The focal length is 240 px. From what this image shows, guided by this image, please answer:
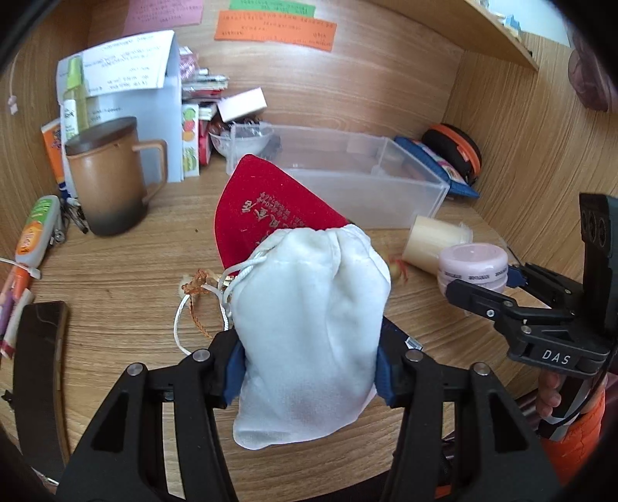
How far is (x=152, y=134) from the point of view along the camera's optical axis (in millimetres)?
242

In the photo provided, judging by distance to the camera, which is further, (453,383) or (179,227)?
(179,227)

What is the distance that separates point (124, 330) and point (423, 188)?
1.080ft

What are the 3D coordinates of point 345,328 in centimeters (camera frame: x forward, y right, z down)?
(8.6, 1.4, 3.0)

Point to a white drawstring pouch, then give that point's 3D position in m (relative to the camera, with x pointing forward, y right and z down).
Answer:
(309, 317), at (0.082, 0.000, 0.024)

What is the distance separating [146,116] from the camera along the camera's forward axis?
22.2 cm

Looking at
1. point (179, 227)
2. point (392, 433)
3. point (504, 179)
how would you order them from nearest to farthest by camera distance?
point (392, 433) → point (179, 227) → point (504, 179)

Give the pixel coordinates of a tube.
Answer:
[35, 236]

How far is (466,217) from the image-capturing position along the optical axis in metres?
0.38

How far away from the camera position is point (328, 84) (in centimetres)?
36.8

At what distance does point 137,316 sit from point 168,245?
8.5cm

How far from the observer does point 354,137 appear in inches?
13.52

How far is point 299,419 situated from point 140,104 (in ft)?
1.18

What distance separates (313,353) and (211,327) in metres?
0.11

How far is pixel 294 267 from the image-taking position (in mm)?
84

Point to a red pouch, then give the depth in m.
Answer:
[267,209], 0.122 m

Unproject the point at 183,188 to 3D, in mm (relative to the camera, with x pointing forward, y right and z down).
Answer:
(286, -172, -84)

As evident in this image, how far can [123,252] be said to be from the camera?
18.8 cm

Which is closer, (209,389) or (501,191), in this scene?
(209,389)

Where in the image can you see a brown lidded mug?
(108, 178)

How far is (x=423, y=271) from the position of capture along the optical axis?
0.806 feet
